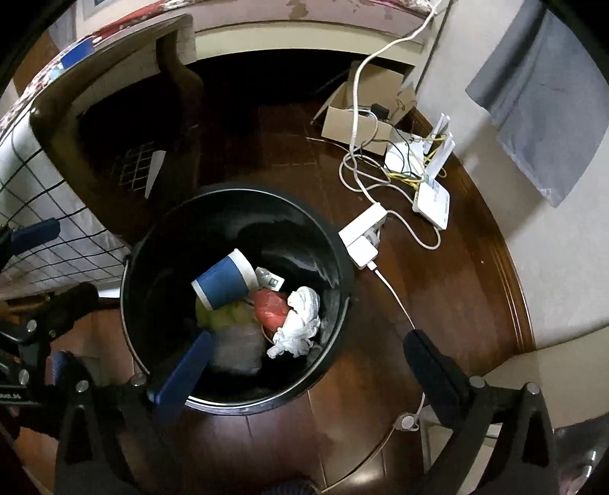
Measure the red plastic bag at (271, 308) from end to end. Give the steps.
True size ≈ 5.3 cm
Endpoints: (265, 288), (278, 328)
Size in the image = √((278 − 265)² + (328 − 288)²) = 42 px
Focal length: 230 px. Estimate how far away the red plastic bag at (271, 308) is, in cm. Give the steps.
Depth = focal length × true size ÷ size in the image = 230 × 5.3 ÷ 42 = 29.0 cm
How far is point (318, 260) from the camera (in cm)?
27.1
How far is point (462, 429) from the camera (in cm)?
4.3
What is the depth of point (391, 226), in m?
0.530
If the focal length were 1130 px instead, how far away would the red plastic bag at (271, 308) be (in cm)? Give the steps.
Depth = focal length × true size ÷ size in the image = 1130 × 5.3 ÷ 42 = 142.6 cm
